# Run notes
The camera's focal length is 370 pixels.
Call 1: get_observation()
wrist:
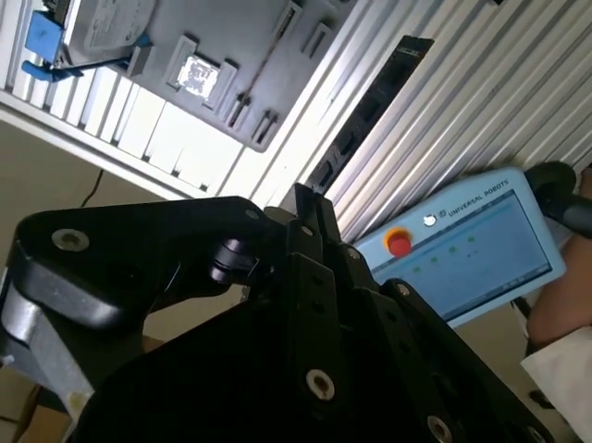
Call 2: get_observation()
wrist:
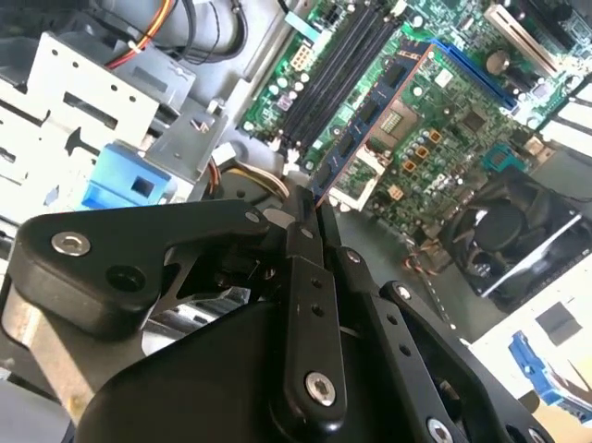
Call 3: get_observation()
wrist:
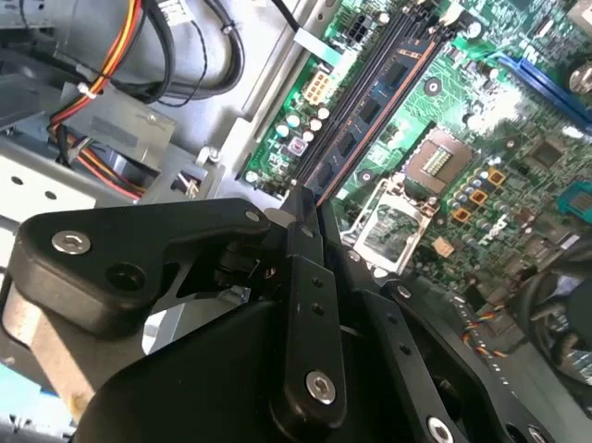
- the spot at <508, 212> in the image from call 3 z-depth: 289 millimeters
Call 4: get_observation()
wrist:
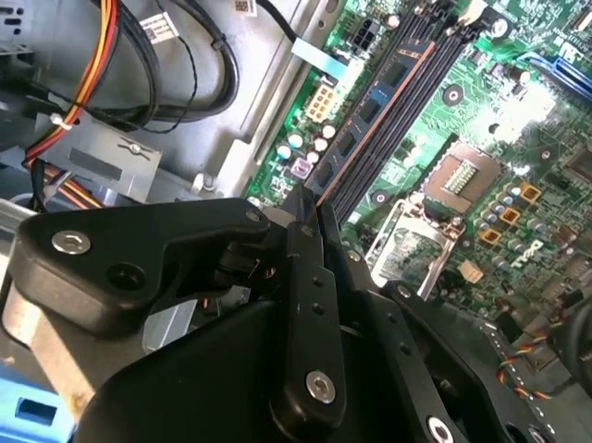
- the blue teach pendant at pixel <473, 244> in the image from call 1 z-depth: 497 millimeters
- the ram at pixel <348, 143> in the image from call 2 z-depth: 151 millimeters
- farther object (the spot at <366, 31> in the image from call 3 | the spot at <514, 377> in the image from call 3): the spot at <514, 377> in the image from call 3
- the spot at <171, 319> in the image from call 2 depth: 266 millimeters
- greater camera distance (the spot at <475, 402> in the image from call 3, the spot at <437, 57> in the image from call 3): the spot at <437, 57> in the image from call 3
